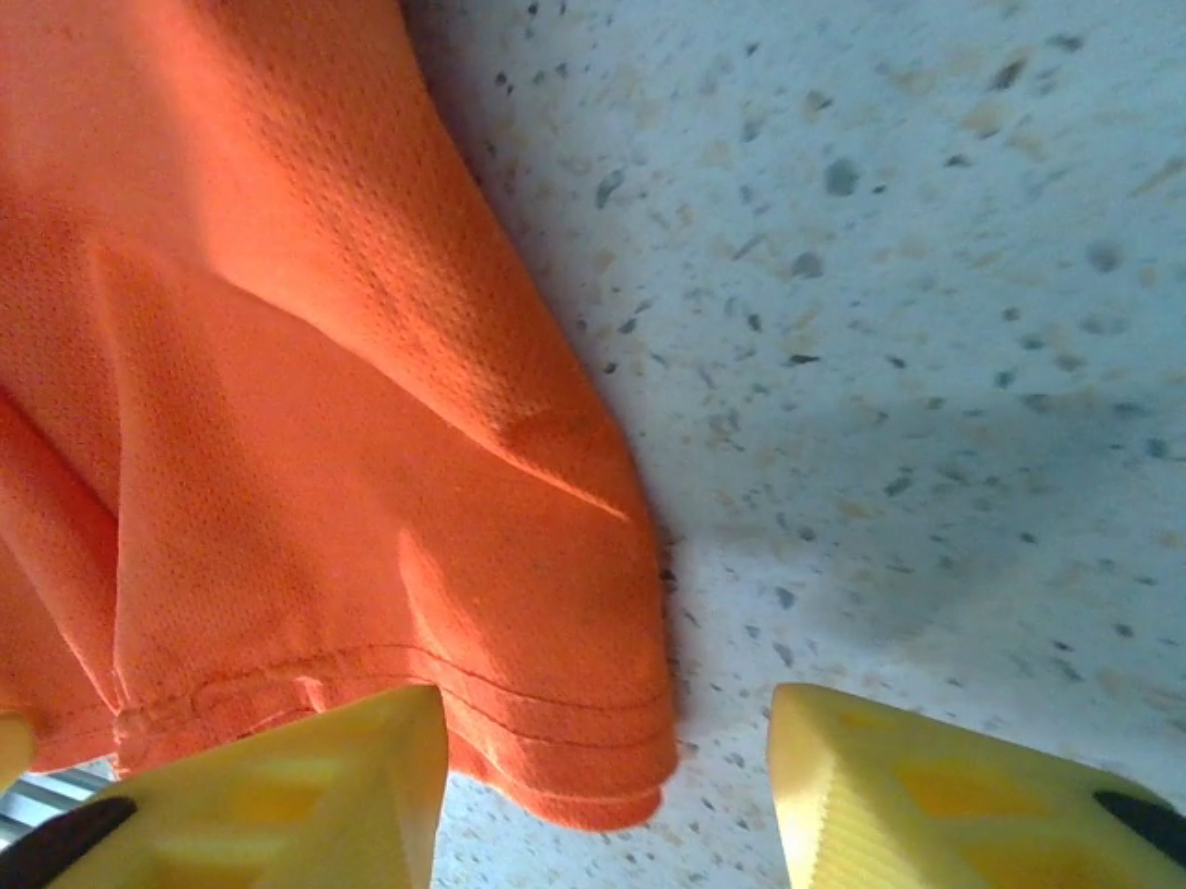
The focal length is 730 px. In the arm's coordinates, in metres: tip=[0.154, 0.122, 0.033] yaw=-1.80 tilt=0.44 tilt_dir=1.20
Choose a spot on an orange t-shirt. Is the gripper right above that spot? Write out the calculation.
Orange t-shirt: at (315, 462)
Going straight down, the gripper lands at: (663, 630)
Error right in the picture ≈ -0.067 m
Error up in the picture ≈ 0.016 m
Picture right, in the arm's axes = (cos(yaw), sin(yaw)) = (cos(-1.80), sin(-1.80)) = (-0.227, -0.974)
Picture up, in the arm's axes = (-sin(yaw), cos(yaw)) = (0.974, -0.227)
Move = error right * picture right + error up * picture up = -0.067 * (-0.227, -0.974) + 0.016 * (0.974, -0.227) = (0.031, 0.062) m
Goal = tip + move = (0.154, 0.122) + (0.031, 0.062) = (0.185, 0.184) m
Length of the move = sqrt(0.031^2 + 0.062^2) = 0.069 m
Lined up (within 0.02 m)? 0.069 >= 0.02, so no
